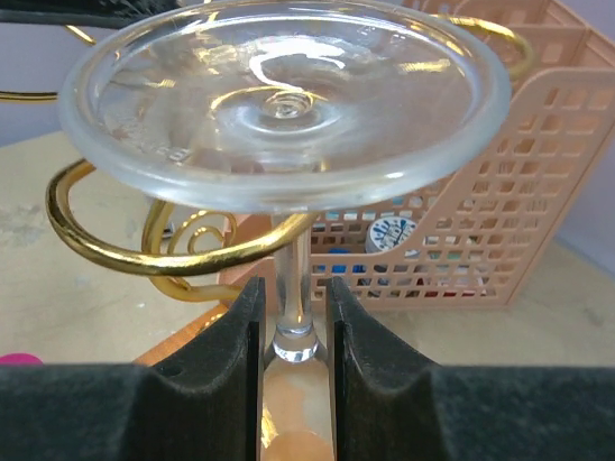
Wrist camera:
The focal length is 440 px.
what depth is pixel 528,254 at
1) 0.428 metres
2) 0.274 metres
1
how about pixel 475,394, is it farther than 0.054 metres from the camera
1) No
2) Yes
1
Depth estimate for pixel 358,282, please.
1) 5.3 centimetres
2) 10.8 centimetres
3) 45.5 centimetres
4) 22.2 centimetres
3
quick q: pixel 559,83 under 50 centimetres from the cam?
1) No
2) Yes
2
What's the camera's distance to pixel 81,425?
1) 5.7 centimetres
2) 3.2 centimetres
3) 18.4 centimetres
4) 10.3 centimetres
2
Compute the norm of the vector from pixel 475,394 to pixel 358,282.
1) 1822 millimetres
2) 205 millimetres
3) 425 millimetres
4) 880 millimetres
3
